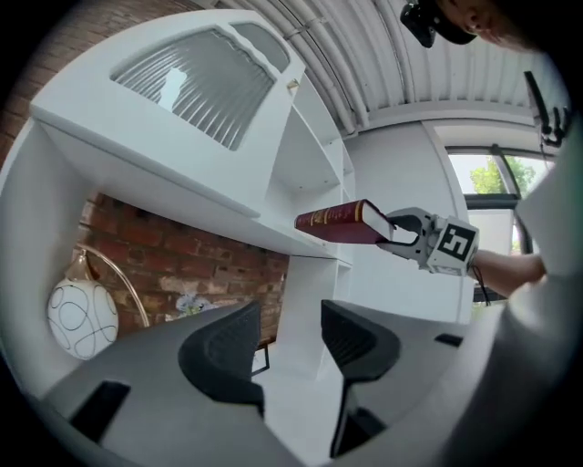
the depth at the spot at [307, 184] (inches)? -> 24.2 inches.
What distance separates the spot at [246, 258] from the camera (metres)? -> 0.534 metres.
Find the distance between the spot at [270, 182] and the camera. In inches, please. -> 21.8 inches.
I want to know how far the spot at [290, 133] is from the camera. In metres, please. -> 0.361 metres.
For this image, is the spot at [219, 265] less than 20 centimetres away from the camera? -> No.
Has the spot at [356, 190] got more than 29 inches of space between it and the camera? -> Yes.
